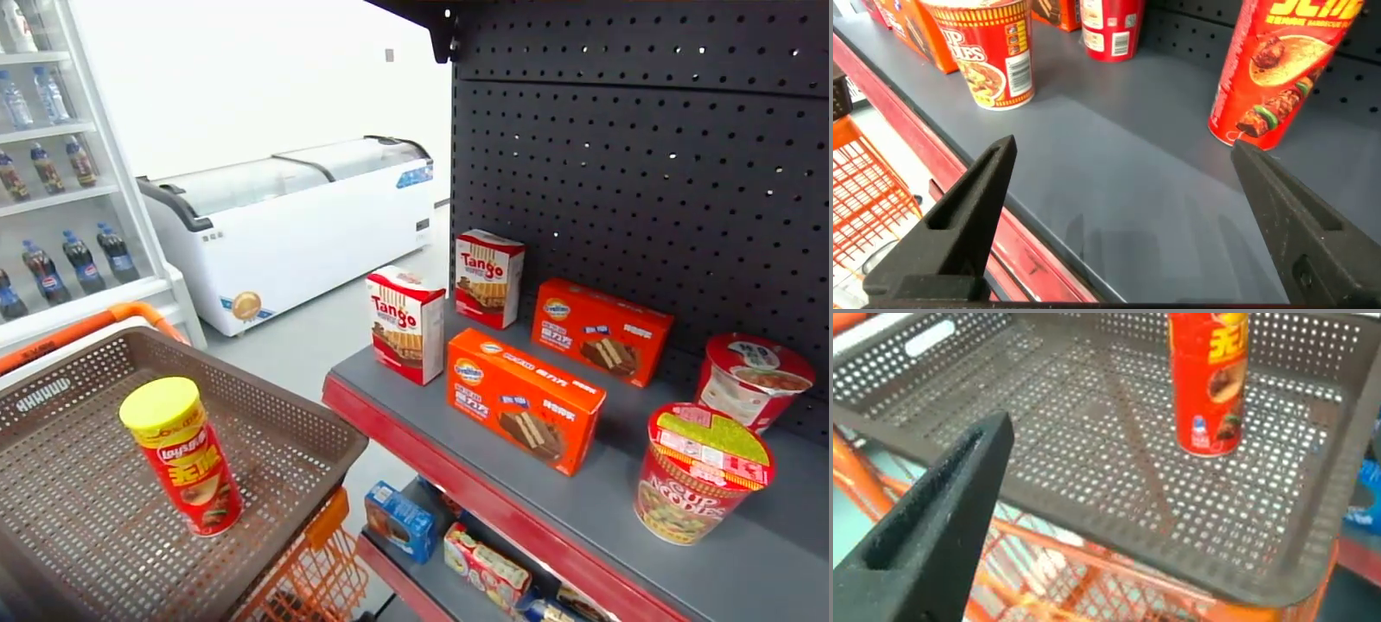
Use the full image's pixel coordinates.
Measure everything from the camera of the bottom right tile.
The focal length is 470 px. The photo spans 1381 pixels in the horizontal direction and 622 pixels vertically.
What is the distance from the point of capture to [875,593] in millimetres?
77

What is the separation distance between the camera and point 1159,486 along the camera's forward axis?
16.50 inches

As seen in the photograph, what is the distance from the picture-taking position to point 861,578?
0.263ft

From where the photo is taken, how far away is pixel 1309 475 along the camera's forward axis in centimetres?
39.8

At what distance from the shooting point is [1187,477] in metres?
0.42

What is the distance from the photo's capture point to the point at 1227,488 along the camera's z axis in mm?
404

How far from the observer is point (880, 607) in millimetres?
75

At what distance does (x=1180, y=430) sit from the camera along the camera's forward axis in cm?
42.6

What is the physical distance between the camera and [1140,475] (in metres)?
0.43

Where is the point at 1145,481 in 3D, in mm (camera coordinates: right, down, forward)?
(37, 12, 427)
